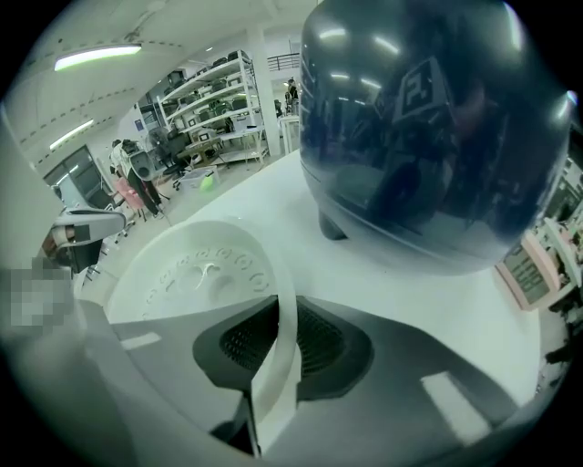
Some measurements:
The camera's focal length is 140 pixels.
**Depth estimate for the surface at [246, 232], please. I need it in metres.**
Roughly 0.138 metres from the viewpoint.

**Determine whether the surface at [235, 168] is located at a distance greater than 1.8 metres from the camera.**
Yes.

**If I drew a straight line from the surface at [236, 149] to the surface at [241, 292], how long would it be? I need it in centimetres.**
350.5 centimetres or so.

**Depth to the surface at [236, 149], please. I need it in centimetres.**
It's 282.2 centimetres away.

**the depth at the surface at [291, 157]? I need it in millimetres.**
The surface at [291, 157] sits about 394 millimetres away.

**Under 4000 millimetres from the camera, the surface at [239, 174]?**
Yes.

